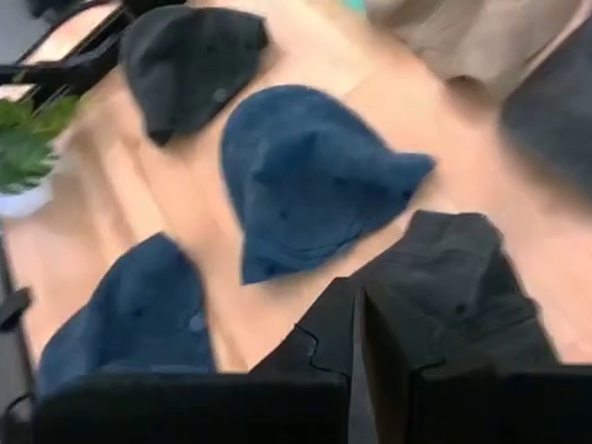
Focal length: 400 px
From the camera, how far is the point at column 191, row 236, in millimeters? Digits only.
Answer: 438
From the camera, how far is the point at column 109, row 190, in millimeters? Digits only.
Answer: 512
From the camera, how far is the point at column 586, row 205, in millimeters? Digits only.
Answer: 301
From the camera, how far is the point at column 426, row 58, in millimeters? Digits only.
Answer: 388
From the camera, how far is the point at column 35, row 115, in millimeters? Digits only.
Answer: 526
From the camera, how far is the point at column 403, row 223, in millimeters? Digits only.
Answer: 351
